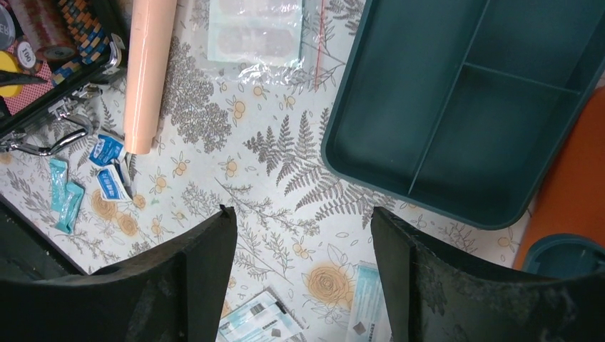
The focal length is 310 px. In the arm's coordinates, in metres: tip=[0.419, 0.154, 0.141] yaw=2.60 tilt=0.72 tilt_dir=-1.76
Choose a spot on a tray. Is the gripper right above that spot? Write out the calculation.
Tray: at (456, 107)
Going straight down, the gripper lands at: (345, 169)
Gap right in the image ≈ 0.084 m
Gap up in the image ≈ 0.049 m
Image right, in the arm's axes = (cos(yaw), sin(yaw)) = (cos(2.60), sin(2.60)) = (-0.857, 0.516)
Image up, in the arm's axes = (-sin(yaw), cos(yaw)) = (-0.516, -0.857)
Move = gap right × image right + gap up × image up = 0.084 × (-0.857, 0.516) + 0.049 × (-0.516, -0.857) = (-0.097, 0.001) m
Goal = tip + move = (0.419, 0.154) + (-0.097, 0.001) = (0.322, 0.155) m
Distance to move = √((-0.097)² + 0.001²) = 0.097 m
Lined up (within 0.02 m)? 0.097 ≥ 0.02, so no
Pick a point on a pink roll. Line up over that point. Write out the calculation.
Pink roll: at (148, 71)
Going straight down, the gripper lands at: (345, 169)
Gap right in the image ≈ -0.183 m
Gap up in the image ≈ 0.086 m
Image right, in the arm's axes = (cos(yaw), sin(yaw)) = (cos(2.60), sin(2.60)) = (-0.857, 0.516)
Image up, in the arm's axes = (-sin(yaw), cos(yaw)) = (-0.516, -0.857)
Move = gap right × image right + gap up × image up = -0.183 × (-0.857, 0.516) + 0.086 × (-0.516, -0.857) = (0.112, -0.168) m
Goal = tip + move = (0.419, 0.154) + (0.112, -0.168) = (0.531, -0.014) m
Distance to move = √(0.112² + (-0.168)²) = 0.202 m
Lined up before moving (within 0.02 m)? 0.202 ≥ 0.02, so no
